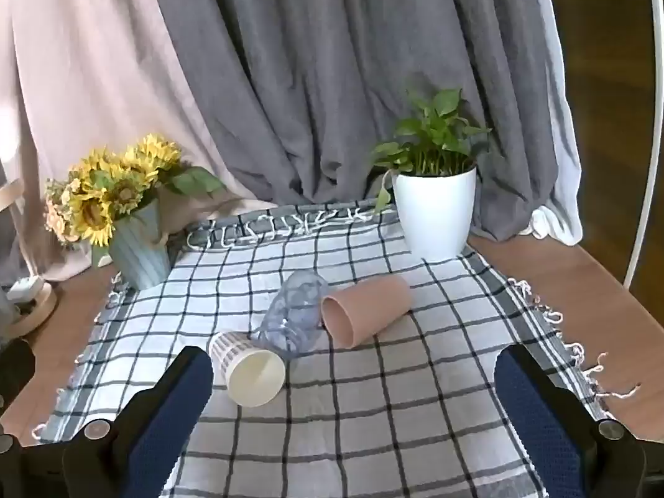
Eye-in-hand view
Which is nearer the right edge of the frame, the pink cup at column 362, row 308 or the sunflower vase?
1) the sunflower vase
2) the pink cup
2
With a horizontal ruler's zero at the left edge of the photo, which has the larger reading, the pink cup at column 362, row 308 or the sunflower vase?
1) the sunflower vase
2) the pink cup
2
Printing this photo line by line beginning at the top, would the sunflower vase start printing earlier than the checked paper cup at column 248, row 367?
1) no
2) yes
2
Would the right arm have the shorter reach to the white plant pot at column 434, row 212, if arms stood at the photo's left and right edges?
1) no
2) yes
2
